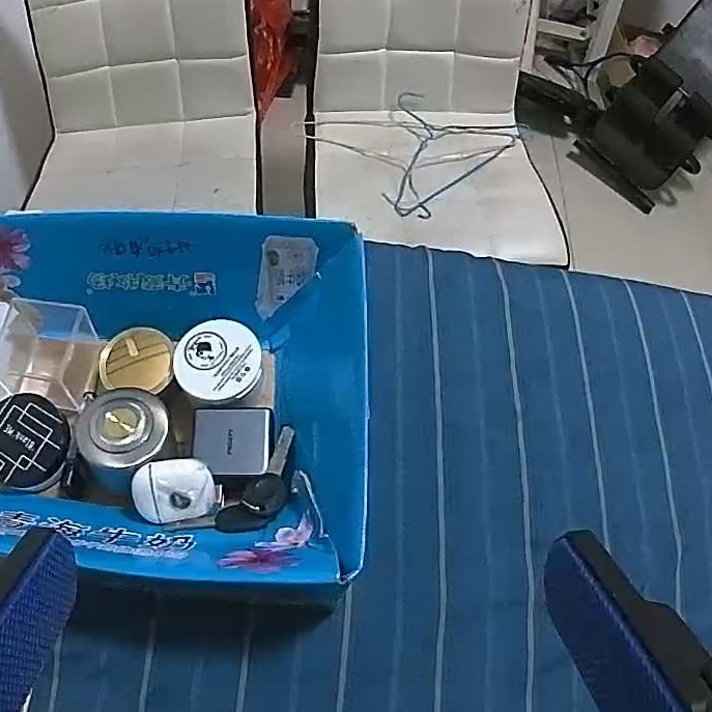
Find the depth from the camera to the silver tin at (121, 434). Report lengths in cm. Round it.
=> 43 cm
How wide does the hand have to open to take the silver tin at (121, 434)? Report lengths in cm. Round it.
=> 7 cm
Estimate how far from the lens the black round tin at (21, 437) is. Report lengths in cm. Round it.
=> 45 cm
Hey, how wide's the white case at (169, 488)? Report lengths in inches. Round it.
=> 2 in
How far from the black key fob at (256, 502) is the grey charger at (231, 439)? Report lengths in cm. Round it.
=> 5 cm
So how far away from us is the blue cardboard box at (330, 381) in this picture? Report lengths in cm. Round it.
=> 42 cm
